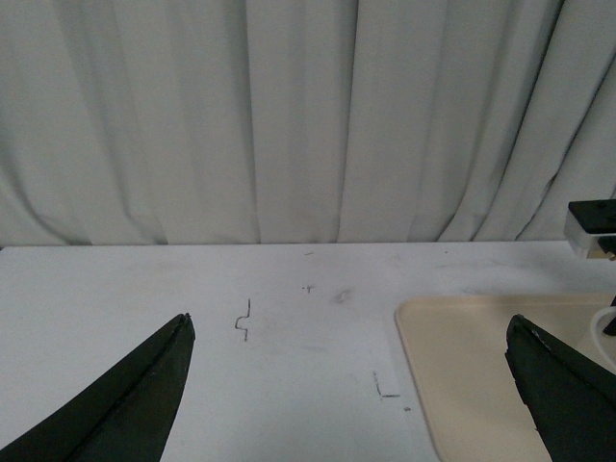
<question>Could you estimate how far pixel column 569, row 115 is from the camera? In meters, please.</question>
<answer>0.482 meters or so.</answer>
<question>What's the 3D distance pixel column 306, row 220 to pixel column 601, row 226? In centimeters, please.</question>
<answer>Close to 35.7 centimeters.</answer>
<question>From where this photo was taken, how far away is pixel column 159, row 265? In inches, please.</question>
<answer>Close to 22.0 inches.</answer>
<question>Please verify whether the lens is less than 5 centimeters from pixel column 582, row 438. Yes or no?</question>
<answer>No.</answer>
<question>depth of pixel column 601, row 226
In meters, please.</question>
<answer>The depth is 0.314 meters.</answer>
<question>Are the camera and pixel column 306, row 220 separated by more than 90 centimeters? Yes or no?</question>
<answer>No.</answer>
